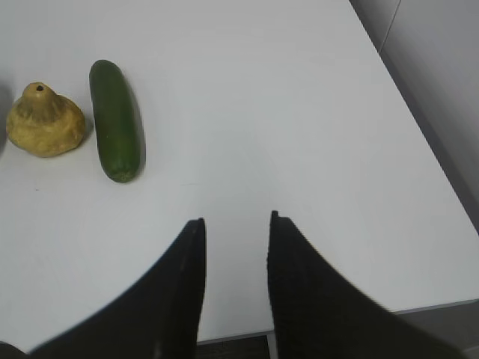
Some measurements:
<question>How far do I need to slide sideways to line up with the yellow pear? Use cm.</question>
<answer>The lateral offset of the yellow pear from the gripper fingertips is 18.2 centimeters to the left.</answer>
<question>What distance along the pointing axis separates the jaws from the yellow pear? Use cm.</question>
<answer>The remaining forward travel before the fingers are even with the yellow pear is 25.0 centimeters.</answer>
